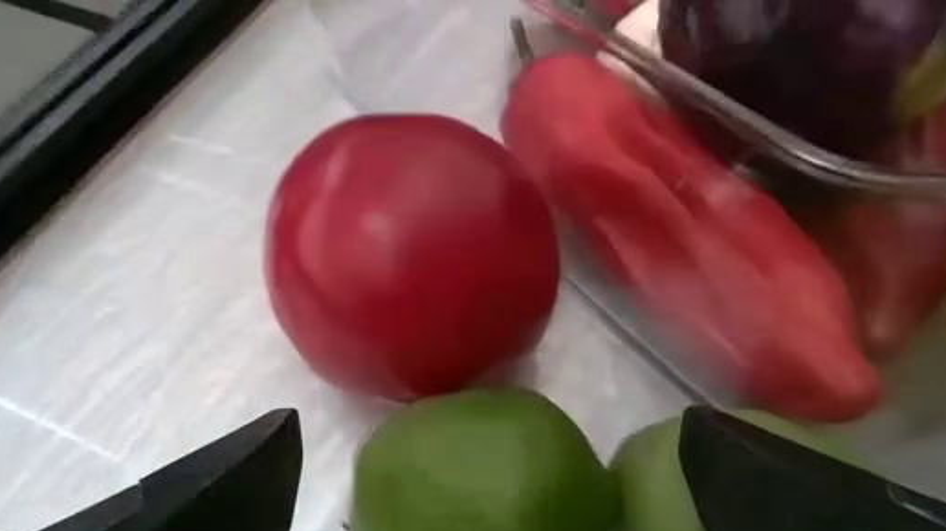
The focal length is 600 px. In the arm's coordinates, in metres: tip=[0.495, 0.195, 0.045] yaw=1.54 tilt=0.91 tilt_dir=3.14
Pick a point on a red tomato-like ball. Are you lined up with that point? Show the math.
Red tomato-like ball: at (415, 248)
Where the gripper would land if lowered straight down: (491, 442)
Offset right in the image: about -0.013 m
Offset up in the image: about 0.035 m
Image right, in the arm's axes = (cos(yaw), sin(yaw)) = (cos(1.54), sin(1.54)) = (0.031, 1.000)
Image up, in the arm's axes = (-sin(yaw), cos(yaw)) = (-1.000, 0.031)
Move = offset right * image right + offset up * image up = -0.013 * (0.031, 1.000) + 0.035 * (-1.000, 0.031) = (-0.035, -0.012) m
Target = tip + move = (0.495, 0.195) + (-0.035, -0.012) = (0.460, 0.183) m
Length of the move = sqrt((-0.035)^2 + (-0.012)^2) = 0.037 m
Lined up (within 0.02 m)? 0.037 >= 0.02, so no
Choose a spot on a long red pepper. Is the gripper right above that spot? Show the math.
Long red pepper: at (688, 231)
Where the gripper would land if lowered straight down: (491, 442)
Offset right in the image: about 0.051 m
Offset up in the image: about 0.056 m
Image right, in the arm's axes = (cos(yaw), sin(yaw)) = (cos(1.54), sin(1.54)) = (0.031, 1.000)
Image up, in the arm's axes = (-sin(yaw), cos(yaw)) = (-1.000, 0.031)
Move = offset right * image right + offset up * image up = 0.051 * (0.031, 1.000) + 0.056 * (-1.000, 0.031) = (-0.054, 0.053) m
Target = tip + move = (0.495, 0.195) + (-0.054, 0.053) = (0.441, 0.248) m
Length of the move = sqrt((-0.054)^2 + 0.053^2) = 0.076 m
Lined up (within 0.02 m)? 0.076 >= 0.02, so no
